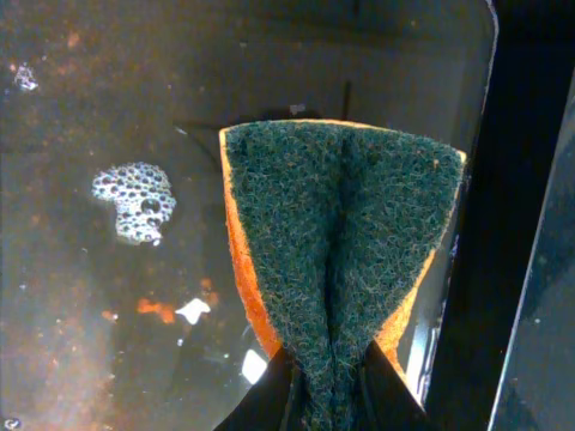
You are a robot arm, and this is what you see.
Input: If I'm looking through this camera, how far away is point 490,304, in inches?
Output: Approx. 4.9 in.
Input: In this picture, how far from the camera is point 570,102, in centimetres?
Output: Approx. 10.1 cm.
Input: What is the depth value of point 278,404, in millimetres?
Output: Approx. 63 mm.
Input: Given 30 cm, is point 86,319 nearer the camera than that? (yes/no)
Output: Yes.
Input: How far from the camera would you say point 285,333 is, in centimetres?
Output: Approx. 8.4 cm.
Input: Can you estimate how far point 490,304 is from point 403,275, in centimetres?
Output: Approx. 5.7 cm.
